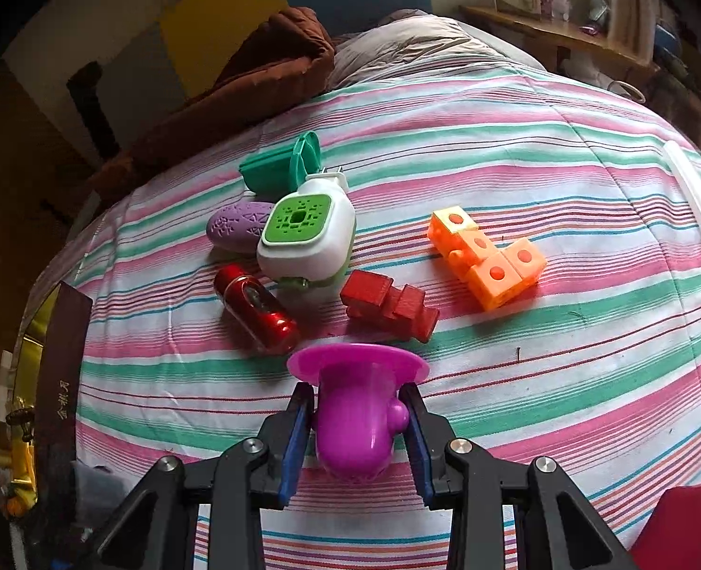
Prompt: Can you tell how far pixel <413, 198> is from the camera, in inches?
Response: ~7.4 in.

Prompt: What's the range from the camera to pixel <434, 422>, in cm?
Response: ~8.6 cm.

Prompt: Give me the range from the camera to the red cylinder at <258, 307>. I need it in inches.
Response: ~5.9 in.

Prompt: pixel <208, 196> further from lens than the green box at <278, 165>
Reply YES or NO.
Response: YES.

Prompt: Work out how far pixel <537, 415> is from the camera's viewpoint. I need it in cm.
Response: ~10.4 cm.

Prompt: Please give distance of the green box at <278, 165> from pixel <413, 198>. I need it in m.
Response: ~0.101 m.

